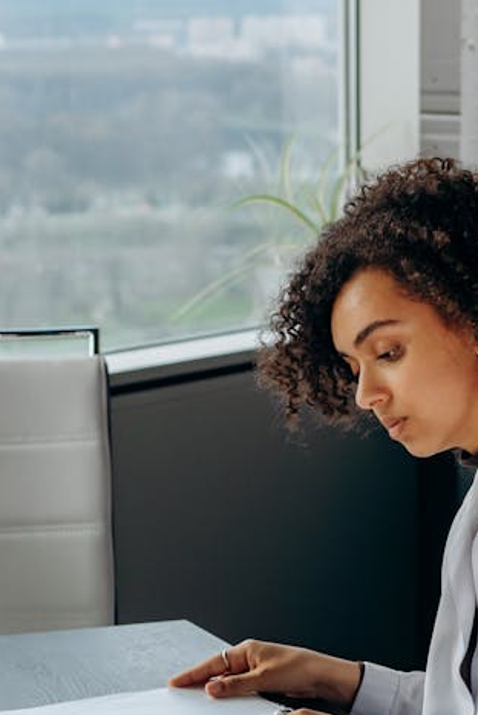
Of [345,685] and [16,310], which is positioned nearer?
[345,685]

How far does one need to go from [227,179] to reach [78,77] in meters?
0.48

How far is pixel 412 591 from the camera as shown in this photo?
15.1 feet

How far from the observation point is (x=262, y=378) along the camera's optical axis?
2366mm

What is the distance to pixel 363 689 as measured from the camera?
213 cm

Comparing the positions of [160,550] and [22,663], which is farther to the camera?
[160,550]

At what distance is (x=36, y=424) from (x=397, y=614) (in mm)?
1804

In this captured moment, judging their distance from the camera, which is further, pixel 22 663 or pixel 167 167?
pixel 167 167

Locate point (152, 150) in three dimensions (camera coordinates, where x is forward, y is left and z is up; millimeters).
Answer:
(4284, 203, 484)

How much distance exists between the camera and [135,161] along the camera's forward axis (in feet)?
14.0

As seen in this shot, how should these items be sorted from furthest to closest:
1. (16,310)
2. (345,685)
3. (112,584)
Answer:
1. (16,310)
2. (112,584)
3. (345,685)

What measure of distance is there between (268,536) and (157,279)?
2.18 feet

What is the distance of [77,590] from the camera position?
304 centimetres

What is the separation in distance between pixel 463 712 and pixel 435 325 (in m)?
0.43

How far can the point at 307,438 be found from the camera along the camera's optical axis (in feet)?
14.2

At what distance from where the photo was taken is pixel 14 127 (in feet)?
13.3

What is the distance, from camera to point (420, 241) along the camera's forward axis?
200 cm

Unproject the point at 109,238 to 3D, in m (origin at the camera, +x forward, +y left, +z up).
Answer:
(4.23, 0.30, 0.28)

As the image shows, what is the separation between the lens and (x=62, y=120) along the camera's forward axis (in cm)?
412

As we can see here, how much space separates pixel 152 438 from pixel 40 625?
1.16m

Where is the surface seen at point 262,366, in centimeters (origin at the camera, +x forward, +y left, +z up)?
(233, -3, -1)

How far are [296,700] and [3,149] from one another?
2178 millimetres

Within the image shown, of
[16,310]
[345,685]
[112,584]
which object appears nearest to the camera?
[345,685]
